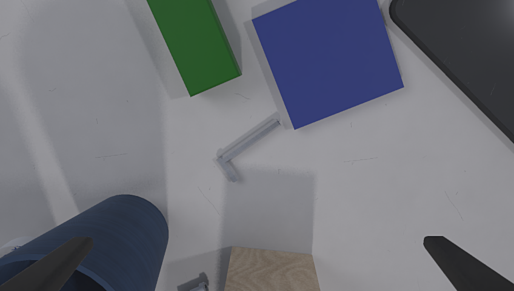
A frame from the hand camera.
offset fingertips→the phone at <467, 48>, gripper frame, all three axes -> You'd move 5.2 inches right, 2.2 inches up and 5.7 inches forward.
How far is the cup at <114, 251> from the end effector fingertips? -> I'd put it at 4.3 inches.
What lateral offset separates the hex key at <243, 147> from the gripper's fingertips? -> Just about 0.4 inches left.
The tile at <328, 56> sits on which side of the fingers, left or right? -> Right, I think.
